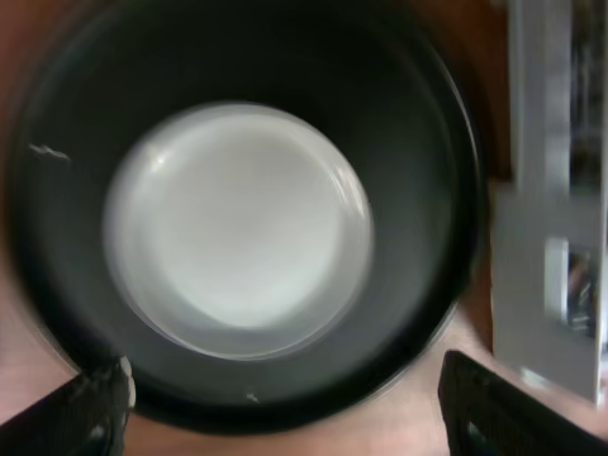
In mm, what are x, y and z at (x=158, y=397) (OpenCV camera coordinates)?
(-118, 138, 329)

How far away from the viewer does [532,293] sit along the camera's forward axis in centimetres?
32.0

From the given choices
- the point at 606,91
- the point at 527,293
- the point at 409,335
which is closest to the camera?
the point at 606,91

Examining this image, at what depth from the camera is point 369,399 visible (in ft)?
1.19

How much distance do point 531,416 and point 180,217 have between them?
0.28 meters

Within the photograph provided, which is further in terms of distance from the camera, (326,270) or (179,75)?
(326,270)

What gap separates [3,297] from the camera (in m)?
0.30

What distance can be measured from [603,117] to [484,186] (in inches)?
4.05

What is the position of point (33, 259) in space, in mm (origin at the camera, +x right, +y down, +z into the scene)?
(-200, 23, 294)

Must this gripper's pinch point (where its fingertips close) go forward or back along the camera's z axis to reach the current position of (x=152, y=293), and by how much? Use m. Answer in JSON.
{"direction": "forward", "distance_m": 0.214}

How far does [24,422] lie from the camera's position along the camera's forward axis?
2.43 inches

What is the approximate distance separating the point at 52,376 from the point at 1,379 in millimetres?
38

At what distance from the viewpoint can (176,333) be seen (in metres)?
0.32

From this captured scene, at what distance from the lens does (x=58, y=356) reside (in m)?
0.32

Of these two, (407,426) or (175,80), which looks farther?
(407,426)

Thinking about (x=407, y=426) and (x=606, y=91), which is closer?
(x=606, y=91)

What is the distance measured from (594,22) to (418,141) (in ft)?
0.42

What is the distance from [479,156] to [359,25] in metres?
0.14

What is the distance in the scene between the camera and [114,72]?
287 millimetres

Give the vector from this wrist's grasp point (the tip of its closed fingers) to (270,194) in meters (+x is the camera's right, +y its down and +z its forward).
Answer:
(-0.021, -0.060, 0.222)

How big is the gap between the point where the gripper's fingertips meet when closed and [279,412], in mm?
281

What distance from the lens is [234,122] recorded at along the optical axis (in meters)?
0.31

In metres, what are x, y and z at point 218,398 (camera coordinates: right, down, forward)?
(-0.071, 0.142, 0.339)

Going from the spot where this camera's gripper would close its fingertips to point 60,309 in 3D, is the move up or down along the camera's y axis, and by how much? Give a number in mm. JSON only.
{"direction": "down", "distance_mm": 28}

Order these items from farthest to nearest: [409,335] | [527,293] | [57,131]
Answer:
[409,335] → [527,293] → [57,131]

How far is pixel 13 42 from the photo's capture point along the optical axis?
0.28 m

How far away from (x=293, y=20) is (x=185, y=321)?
24.2 cm
